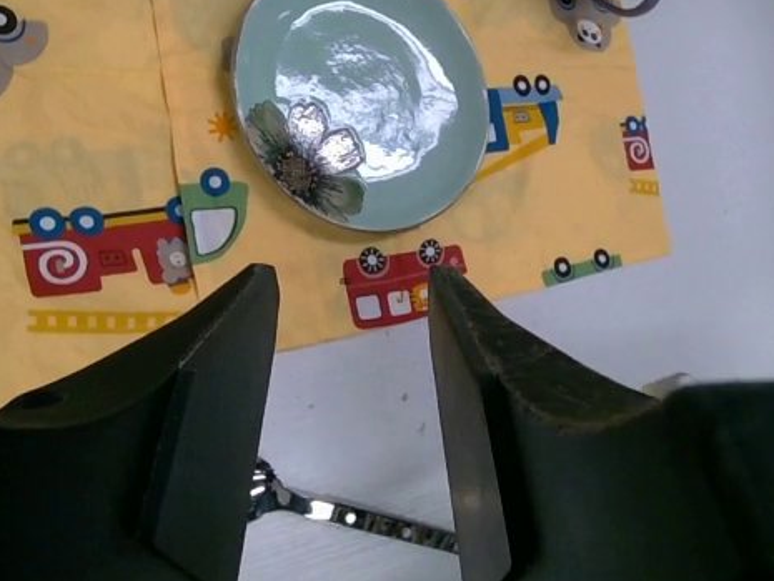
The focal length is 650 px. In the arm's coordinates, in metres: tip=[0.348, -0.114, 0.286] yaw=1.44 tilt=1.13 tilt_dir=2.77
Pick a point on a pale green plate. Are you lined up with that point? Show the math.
Pale green plate: at (387, 72)
Going straight down, the gripper lands at: (161, 306)
Offset right in the picture ~ 0.148 m
Offset up in the picture ~ 0.169 m
Picture right, in the arm's axes = (cos(yaw), sin(yaw)) = (cos(1.44), sin(1.44)) = (0.130, 0.991)
Picture up, in the arm's axes = (-sin(yaw), cos(yaw)) = (-0.991, 0.130)
Move = offset right * picture right + offset up * picture up = 0.148 * (0.130, 0.991) + 0.169 * (-0.991, 0.130) = (-0.148, 0.169) m
Goal = tip + move = (0.348, -0.114) + (-0.148, 0.169) = (0.200, 0.055) m
Length of the move = sqrt((-0.148)**2 + 0.169**2) = 0.225 m
Lined up (within 0.02 m)? 0.225 >= 0.02, so no
